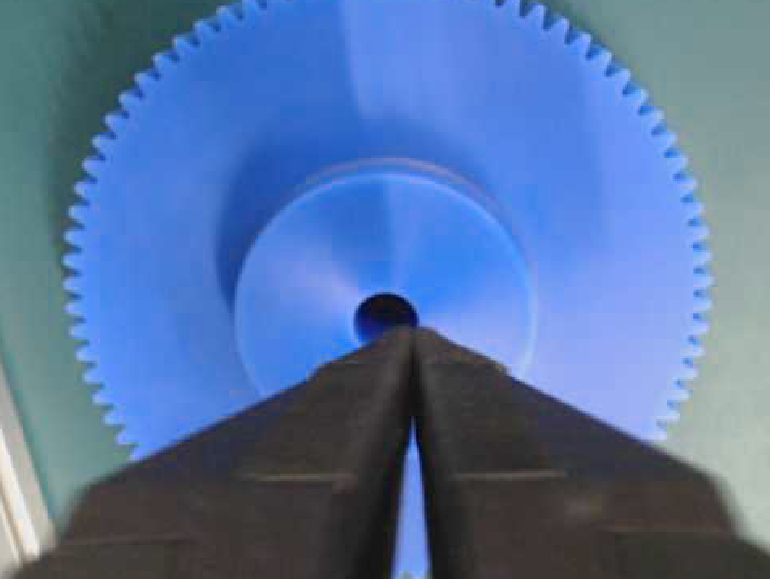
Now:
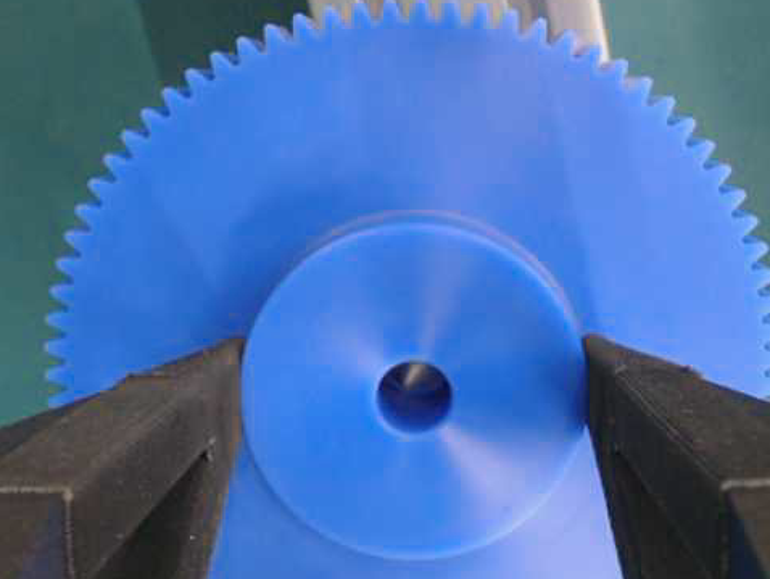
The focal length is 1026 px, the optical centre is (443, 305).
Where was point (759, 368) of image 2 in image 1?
moved
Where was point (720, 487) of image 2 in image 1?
on the gripper
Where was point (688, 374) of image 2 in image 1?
on the gripper
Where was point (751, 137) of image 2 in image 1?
out of view
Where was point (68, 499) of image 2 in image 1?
on the gripper
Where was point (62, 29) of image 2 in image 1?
out of view
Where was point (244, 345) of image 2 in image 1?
moved
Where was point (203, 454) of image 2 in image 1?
on the gripper
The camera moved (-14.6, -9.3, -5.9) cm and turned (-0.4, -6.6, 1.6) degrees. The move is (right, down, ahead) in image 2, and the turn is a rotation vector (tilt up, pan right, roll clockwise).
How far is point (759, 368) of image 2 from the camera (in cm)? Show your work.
In image 1: it moved, so can't triangulate
Depth ≈ 16.7 cm
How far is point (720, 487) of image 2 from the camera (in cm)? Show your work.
In image 1: it moves with the camera, so can't triangulate
Depth ≈ 9.9 cm
